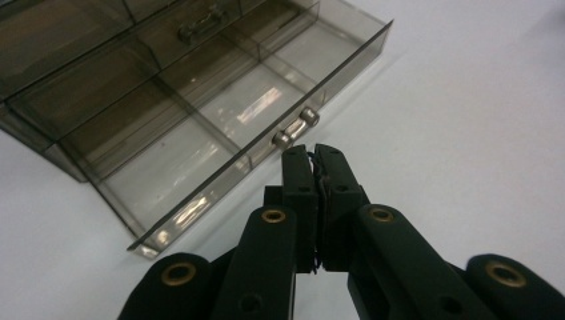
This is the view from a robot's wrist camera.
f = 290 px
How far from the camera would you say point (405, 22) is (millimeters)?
260 mm
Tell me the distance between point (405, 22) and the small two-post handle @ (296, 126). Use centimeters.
16.3 cm
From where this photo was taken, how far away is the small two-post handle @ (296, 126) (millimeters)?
187 mm
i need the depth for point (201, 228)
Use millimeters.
174 mm
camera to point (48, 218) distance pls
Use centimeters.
17.8 cm
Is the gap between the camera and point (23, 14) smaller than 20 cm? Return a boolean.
true
